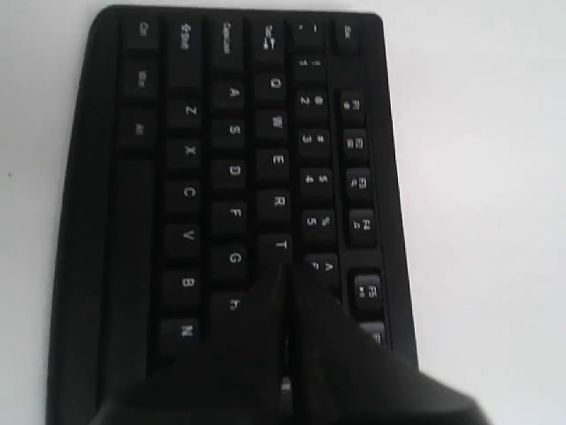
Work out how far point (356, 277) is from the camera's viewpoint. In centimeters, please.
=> 18.1
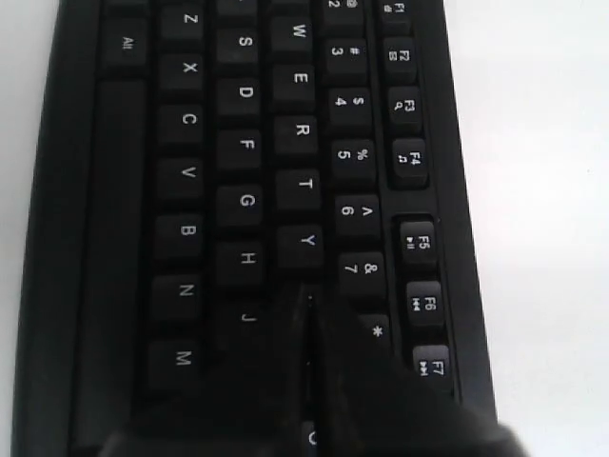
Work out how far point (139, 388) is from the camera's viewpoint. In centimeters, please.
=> 13.7
